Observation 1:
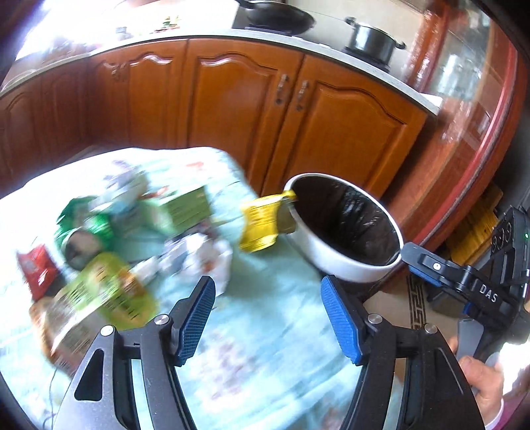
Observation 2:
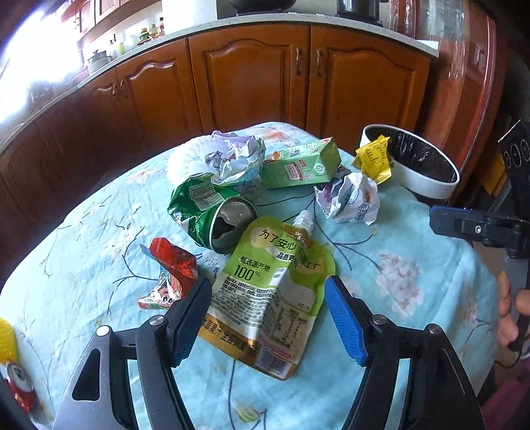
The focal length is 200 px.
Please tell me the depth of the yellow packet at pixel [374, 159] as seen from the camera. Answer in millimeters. 222
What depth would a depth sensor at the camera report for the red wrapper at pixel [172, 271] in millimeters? 146
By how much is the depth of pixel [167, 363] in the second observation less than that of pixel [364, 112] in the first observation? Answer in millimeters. 496
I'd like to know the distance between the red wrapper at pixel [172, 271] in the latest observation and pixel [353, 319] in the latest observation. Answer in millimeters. 129
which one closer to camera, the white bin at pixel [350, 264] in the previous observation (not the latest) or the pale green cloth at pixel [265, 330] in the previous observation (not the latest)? pale green cloth
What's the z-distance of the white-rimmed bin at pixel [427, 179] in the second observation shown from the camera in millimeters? 223
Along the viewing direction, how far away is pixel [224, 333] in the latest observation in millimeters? 125
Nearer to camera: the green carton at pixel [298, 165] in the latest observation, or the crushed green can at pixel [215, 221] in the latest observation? crushed green can
